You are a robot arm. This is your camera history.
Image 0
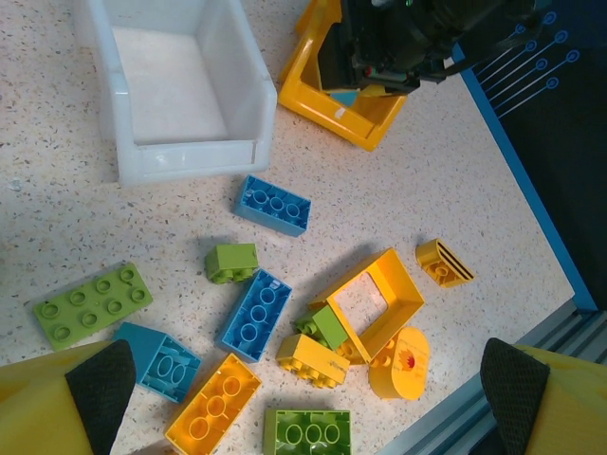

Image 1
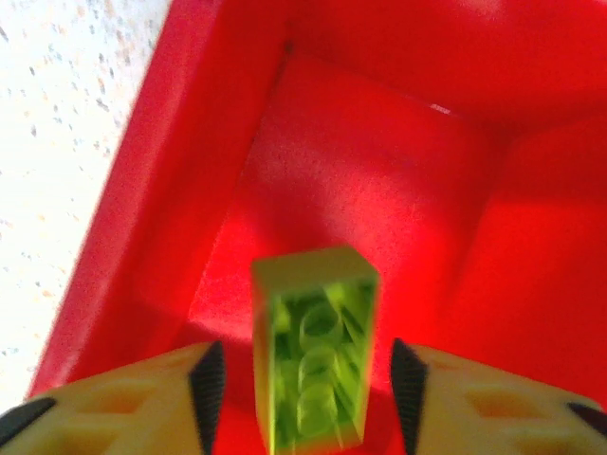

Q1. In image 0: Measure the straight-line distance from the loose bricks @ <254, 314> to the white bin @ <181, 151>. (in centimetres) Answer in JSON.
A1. {"value_cm": 13.5}

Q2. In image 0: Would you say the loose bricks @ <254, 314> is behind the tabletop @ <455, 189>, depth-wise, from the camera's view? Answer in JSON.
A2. {"value": false}

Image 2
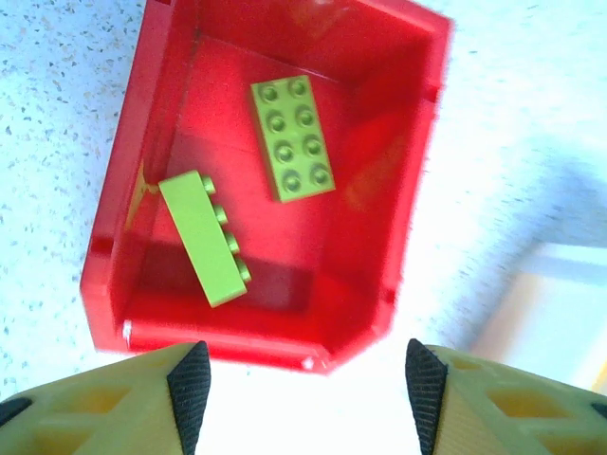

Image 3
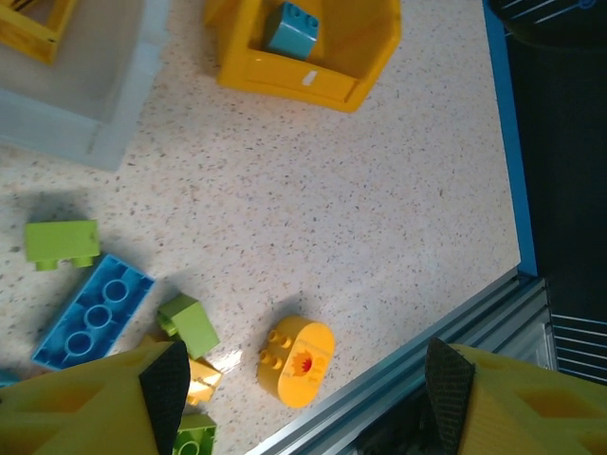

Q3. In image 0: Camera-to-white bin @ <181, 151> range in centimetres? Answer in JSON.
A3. {"value_cm": 27.2}

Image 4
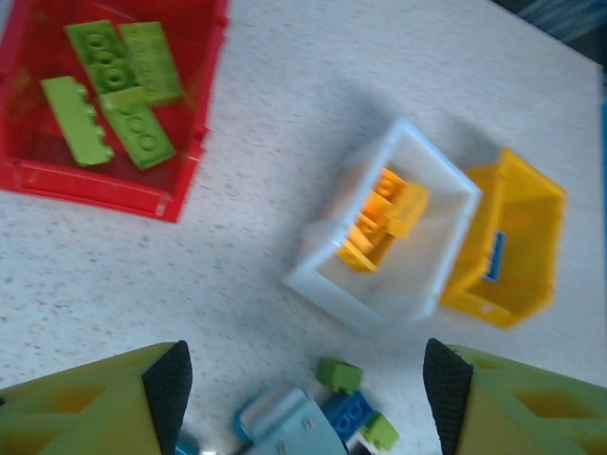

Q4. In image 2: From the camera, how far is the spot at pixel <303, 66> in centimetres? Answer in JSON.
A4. {"value_cm": 21.4}

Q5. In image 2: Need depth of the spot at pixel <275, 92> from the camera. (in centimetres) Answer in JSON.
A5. {"value_cm": 19.1}

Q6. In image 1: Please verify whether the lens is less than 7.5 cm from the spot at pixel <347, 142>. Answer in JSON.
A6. {"value": false}

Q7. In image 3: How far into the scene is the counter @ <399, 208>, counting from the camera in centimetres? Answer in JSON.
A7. {"value_cm": 37.7}

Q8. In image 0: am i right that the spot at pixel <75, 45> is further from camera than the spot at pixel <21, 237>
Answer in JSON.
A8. {"value": true}

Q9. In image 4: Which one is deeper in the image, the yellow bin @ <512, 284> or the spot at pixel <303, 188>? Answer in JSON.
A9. {"value": "yellow bin @ <512, 284>"}

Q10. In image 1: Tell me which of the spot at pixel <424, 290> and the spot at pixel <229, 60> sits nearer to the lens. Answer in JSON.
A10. {"value": "spot at pixel <229, 60>"}

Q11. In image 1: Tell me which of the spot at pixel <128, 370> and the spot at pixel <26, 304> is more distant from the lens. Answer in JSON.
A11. {"value": "spot at pixel <26, 304>"}

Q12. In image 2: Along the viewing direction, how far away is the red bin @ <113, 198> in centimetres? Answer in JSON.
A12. {"value_cm": 12.6}

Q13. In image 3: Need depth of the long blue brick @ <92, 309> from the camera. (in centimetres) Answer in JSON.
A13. {"value_cm": 20.4}

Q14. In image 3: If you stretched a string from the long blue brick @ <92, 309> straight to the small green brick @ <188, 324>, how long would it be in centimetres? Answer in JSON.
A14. {"value_cm": 5.3}

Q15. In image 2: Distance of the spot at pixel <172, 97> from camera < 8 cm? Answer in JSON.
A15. {"value": false}

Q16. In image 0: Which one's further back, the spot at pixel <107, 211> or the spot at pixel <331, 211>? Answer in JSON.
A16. {"value": "spot at pixel <331, 211>"}

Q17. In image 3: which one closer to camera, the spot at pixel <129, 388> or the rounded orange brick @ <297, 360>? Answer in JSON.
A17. {"value": "spot at pixel <129, 388>"}

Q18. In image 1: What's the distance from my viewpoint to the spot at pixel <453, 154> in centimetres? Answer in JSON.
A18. {"value_cm": 14.5}

